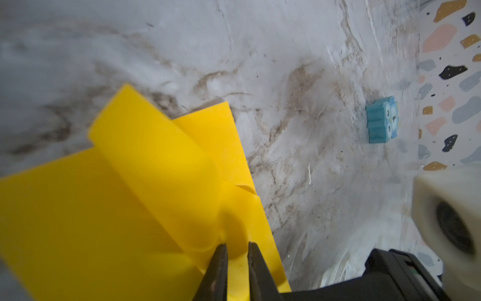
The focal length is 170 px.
How far ahead, along the approach direction, is the small blue cube from the gripper fingers? No need to be exact. -> 15 cm
what correction lines the end effector up with the small blue cube? horizontal and vertical
No need to be exact. -> 19 cm to the right; 3 cm up
Find the gripper displacement, left-right and up-down in the camera view, that aligns it with the bright yellow-orange creased paper plane. No need to be exact. -> 5 cm to the left; 4 cm up
